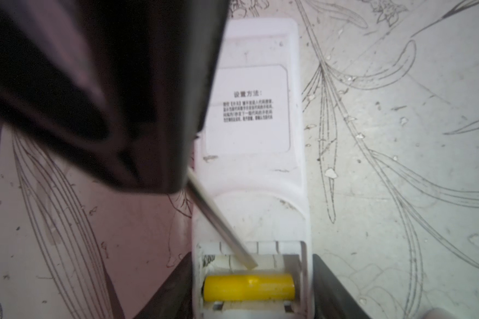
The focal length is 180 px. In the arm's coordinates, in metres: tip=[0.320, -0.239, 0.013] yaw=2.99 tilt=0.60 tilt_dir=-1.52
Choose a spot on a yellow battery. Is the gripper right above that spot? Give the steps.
Yellow battery: at (248, 286)
Going straight down, the gripper lands at: (250, 266)
Offset right in the picture ≈ 0.001 m
Offset up in the picture ≈ -0.005 m
Picture right, in the arm's axes = (cos(yaw), sin(yaw)) = (cos(2.99), sin(2.99)) = (-0.989, 0.151)
Picture up, in the arm's axes = (-sin(yaw), cos(yaw)) = (-0.151, -0.989)
Move = offset right * picture right + offset up * picture up = 0.001 * (-0.989, 0.151) + (-0.005) * (-0.151, -0.989) = (0.000, 0.005) m
Goal = tip + move = (0.320, -0.239) + (0.000, 0.005) = (0.320, -0.234) m
Distance to move = sqrt(0.000^2 + 0.005^2) = 0.005 m
Lined up (within 0.02 m)? 0.005 < 0.02, so yes
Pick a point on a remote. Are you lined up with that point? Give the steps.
Remote: at (256, 113)
Going straight down, the gripper lands at: (250, 266)
Offset right in the picture ≈ 0.005 m
Offset up in the picture ≈ 0.071 m
Picture right, in the arm's axes = (cos(yaw), sin(yaw)) = (cos(2.99), sin(2.99)) = (-0.989, 0.151)
Picture up, in the arm's axes = (-sin(yaw), cos(yaw)) = (-0.151, -0.989)
Move = offset right * picture right + offset up * picture up = 0.005 * (-0.989, 0.151) + 0.071 * (-0.151, -0.989) = (-0.016, -0.069) m
Goal = tip + move = (0.320, -0.239) + (-0.016, -0.069) = (0.304, -0.308) m
Distance to move = sqrt((-0.016)^2 + (-0.069)^2) = 0.071 m
Lined up (within 0.02 m)? 0.071 >= 0.02, so no
